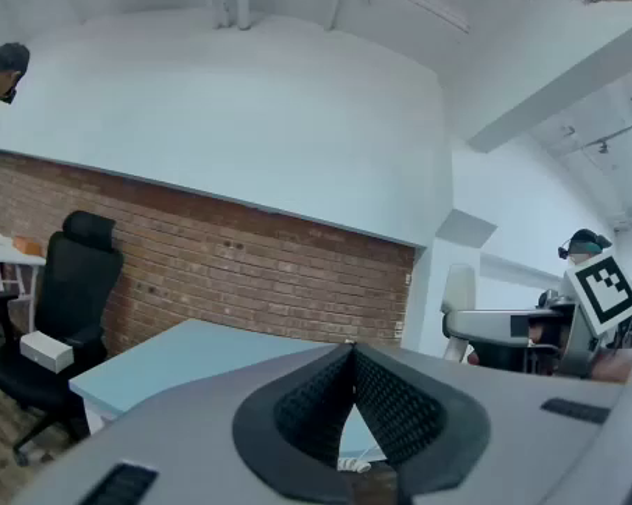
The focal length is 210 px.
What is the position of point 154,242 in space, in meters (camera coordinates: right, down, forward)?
(-0.941, -0.049, 1.103)

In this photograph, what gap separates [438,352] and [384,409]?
131.6cm

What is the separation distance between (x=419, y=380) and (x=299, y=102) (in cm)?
146.7

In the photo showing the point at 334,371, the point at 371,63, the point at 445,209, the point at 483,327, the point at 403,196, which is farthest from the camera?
the point at 371,63

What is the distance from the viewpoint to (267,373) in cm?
8.2

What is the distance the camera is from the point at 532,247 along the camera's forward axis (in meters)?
1.299

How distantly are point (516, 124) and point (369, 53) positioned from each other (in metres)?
1.288

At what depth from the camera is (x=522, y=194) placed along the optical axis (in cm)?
134.8

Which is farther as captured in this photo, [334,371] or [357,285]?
[357,285]

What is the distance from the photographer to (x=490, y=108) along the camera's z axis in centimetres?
84.2

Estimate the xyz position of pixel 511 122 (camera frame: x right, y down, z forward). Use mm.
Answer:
(1087, -747, 760)

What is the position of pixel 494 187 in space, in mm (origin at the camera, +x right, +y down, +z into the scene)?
(1162, -423, 1049)

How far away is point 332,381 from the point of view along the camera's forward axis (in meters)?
0.089

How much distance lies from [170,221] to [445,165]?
168.8cm

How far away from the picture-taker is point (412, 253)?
4.297 feet

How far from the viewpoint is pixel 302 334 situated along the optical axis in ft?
3.843

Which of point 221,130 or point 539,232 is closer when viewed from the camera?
point 221,130

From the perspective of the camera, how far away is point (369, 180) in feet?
3.804

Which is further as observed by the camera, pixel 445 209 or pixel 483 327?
pixel 445 209

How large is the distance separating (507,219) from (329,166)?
1.482m

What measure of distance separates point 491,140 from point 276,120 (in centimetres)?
136.0

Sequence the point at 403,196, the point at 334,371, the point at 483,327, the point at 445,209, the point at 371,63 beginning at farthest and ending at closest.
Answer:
1. the point at 371,63
2. the point at 403,196
3. the point at 445,209
4. the point at 483,327
5. the point at 334,371

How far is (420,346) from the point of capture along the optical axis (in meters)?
1.060
